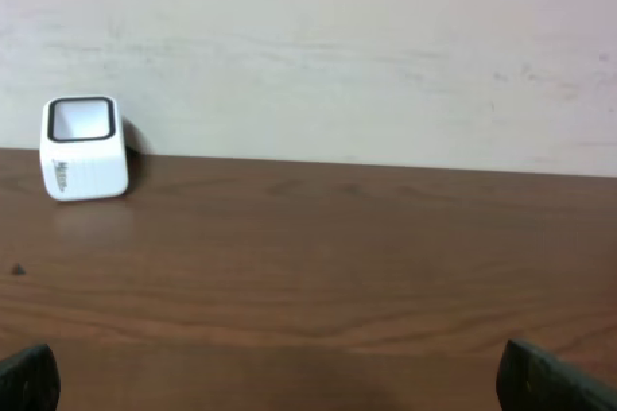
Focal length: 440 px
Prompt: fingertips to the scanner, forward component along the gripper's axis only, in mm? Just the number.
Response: 381

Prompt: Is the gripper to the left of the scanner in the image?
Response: nope

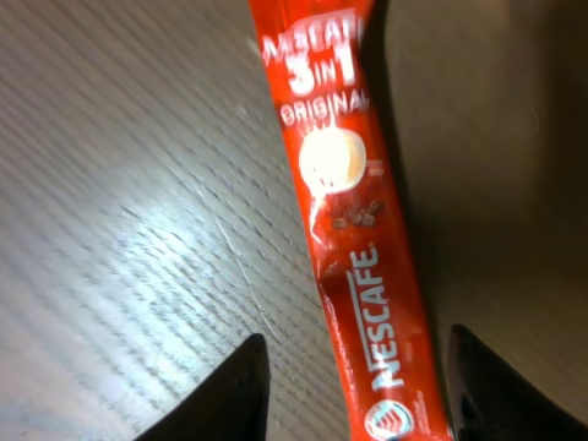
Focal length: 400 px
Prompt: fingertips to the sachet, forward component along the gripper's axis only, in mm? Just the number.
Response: 20

